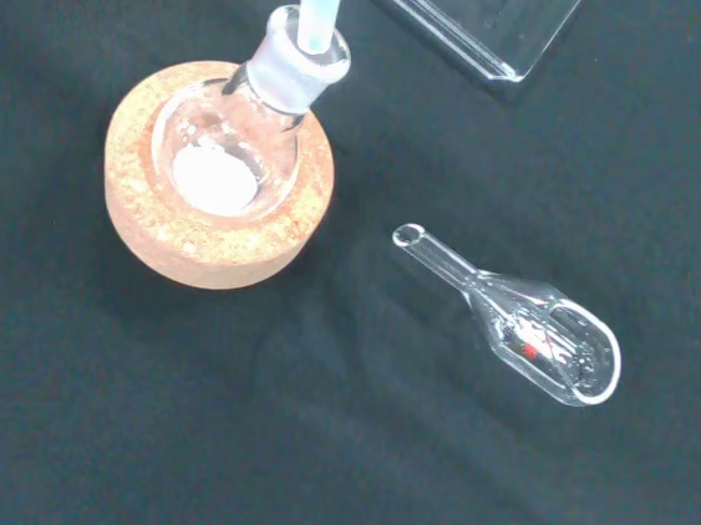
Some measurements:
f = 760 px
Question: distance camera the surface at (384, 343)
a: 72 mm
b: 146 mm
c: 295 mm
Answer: c

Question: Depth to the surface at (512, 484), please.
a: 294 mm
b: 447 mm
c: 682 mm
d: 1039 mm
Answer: a

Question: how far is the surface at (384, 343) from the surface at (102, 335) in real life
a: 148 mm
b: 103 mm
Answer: b

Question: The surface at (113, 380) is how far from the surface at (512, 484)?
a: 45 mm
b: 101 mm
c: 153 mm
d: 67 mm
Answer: c

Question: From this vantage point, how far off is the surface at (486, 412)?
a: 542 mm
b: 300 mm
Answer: b

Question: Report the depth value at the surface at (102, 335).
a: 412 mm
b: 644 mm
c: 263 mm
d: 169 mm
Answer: c

